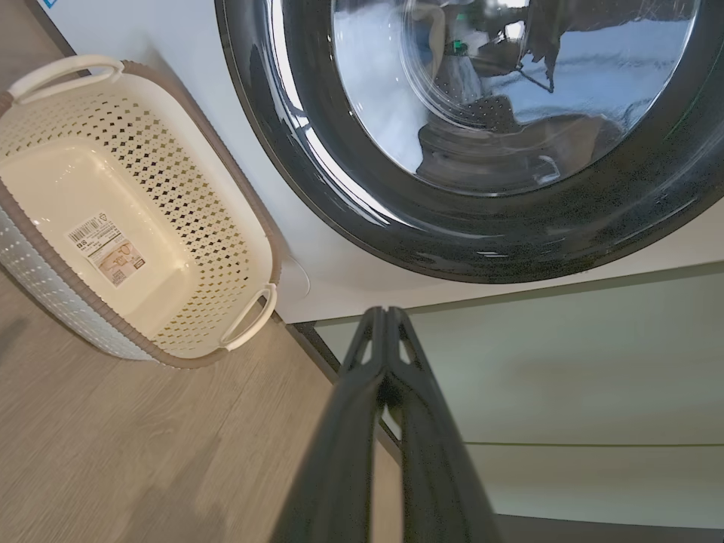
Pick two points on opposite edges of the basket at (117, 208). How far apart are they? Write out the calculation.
Real span ~ 29.8 cm
Opposite edges: (18, 81), (226, 348)
Apparent span = sqrt((226 - 18)**2 + (348 - 81)**2) = 338 px
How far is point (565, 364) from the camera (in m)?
0.551
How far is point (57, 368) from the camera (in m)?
0.387
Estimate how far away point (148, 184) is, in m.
0.489
